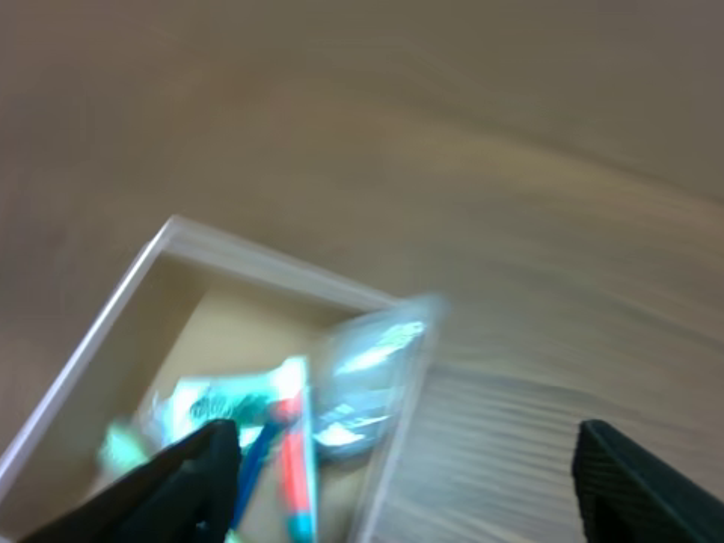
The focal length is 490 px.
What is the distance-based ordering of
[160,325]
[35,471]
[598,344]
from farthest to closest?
[598,344] > [160,325] > [35,471]

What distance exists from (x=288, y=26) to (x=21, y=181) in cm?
33.7

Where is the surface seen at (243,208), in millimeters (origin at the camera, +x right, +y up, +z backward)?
(-111, 59, -473)

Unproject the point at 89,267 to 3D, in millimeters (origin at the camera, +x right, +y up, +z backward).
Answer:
(-235, 3, -440)

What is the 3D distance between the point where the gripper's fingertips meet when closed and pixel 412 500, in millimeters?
293

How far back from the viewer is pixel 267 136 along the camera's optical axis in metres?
0.52

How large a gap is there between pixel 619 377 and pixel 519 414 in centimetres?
9.5

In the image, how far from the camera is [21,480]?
275mm

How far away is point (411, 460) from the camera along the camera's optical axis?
367 millimetres

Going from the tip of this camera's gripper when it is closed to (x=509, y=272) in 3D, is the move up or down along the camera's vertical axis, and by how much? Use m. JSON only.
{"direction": "up", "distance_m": 0.034}

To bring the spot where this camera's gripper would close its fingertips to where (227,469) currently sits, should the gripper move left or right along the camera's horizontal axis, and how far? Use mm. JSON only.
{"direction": "left", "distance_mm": 32}

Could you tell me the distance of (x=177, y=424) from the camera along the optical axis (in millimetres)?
350

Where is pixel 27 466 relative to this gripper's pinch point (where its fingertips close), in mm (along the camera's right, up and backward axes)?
(-187, -71, -183)

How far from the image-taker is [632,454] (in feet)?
0.24

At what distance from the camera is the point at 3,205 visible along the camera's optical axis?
0.47m

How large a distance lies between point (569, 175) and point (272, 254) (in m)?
0.32

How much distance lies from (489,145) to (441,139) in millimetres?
53

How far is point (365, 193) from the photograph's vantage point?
1.590ft

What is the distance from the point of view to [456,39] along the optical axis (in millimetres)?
599

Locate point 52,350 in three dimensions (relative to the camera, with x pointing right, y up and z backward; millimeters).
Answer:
(-245, -63, -405)

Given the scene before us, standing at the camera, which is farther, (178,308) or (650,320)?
(650,320)

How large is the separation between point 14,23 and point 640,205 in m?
0.73

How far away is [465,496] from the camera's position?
35.5 cm

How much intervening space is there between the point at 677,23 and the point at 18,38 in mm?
824

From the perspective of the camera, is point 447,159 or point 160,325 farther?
point 447,159

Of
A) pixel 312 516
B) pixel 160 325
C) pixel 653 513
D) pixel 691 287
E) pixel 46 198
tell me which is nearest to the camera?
pixel 653 513

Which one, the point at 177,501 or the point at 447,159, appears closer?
the point at 177,501
